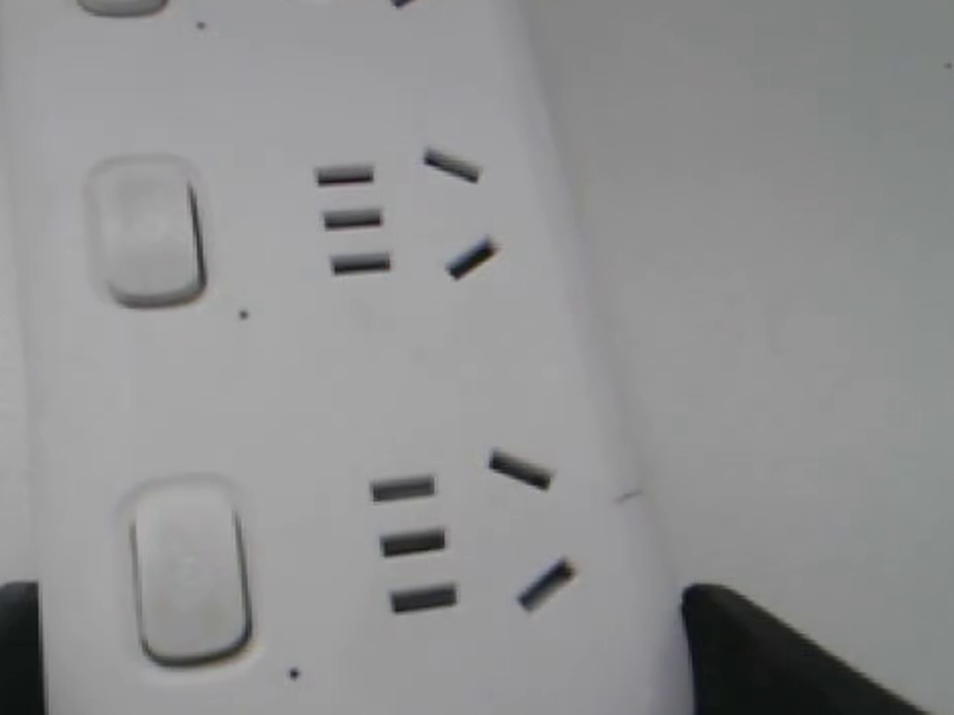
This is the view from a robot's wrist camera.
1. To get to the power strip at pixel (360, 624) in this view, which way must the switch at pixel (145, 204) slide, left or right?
Right
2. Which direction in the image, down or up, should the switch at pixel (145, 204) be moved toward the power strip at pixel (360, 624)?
Down
